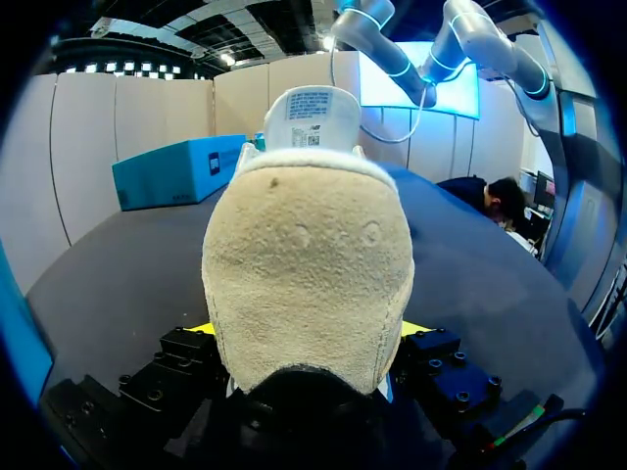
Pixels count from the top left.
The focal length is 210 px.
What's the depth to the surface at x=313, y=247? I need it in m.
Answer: 0.048 m.
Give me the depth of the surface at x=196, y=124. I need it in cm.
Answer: 205.9 cm.
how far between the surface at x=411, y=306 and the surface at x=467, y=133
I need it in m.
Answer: 2.421 m.
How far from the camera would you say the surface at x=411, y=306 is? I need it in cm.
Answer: 15.4 cm.
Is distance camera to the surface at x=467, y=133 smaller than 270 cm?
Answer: Yes.
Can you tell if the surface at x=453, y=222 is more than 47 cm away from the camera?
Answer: No.
